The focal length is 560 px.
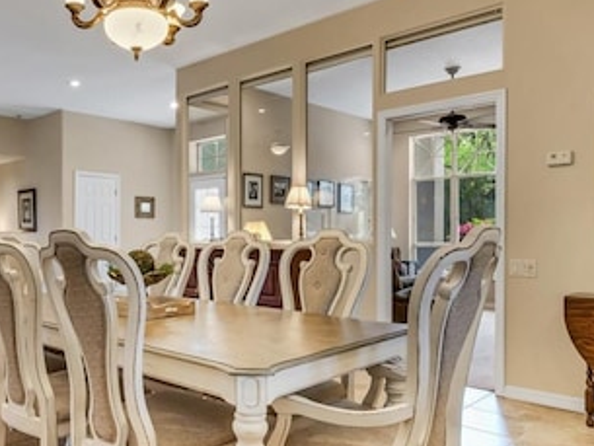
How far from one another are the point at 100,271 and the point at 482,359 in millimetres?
4482

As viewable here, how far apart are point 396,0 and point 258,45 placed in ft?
5.02

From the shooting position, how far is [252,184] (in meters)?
5.90

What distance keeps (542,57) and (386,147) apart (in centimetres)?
123

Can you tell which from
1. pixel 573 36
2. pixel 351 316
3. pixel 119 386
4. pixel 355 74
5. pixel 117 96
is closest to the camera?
pixel 119 386

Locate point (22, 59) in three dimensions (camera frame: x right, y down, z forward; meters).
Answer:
(-3.00, -1.79, 5.61)

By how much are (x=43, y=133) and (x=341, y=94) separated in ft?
16.4

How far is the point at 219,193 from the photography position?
6959 mm

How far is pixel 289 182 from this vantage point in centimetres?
607

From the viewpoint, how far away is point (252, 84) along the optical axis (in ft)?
19.1

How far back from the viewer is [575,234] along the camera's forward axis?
3957 millimetres

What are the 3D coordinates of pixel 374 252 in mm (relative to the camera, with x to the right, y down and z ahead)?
(588, 231, 4721)

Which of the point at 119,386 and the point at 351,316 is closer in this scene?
the point at 119,386

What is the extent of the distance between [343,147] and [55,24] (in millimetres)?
3157

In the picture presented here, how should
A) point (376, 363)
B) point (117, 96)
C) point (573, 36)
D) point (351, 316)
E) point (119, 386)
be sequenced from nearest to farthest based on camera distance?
point (119, 386), point (376, 363), point (351, 316), point (573, 36), point (117, 96)

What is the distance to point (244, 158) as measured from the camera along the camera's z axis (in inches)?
229

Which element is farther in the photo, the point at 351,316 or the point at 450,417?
the point at 351,316

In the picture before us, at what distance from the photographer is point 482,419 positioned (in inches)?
147

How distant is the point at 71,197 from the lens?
315 inches

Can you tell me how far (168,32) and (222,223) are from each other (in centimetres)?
346

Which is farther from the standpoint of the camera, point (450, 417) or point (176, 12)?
point (176, 12)

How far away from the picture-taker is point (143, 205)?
9.17 metres

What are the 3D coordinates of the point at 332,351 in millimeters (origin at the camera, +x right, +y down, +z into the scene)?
(101, 428, 1930)
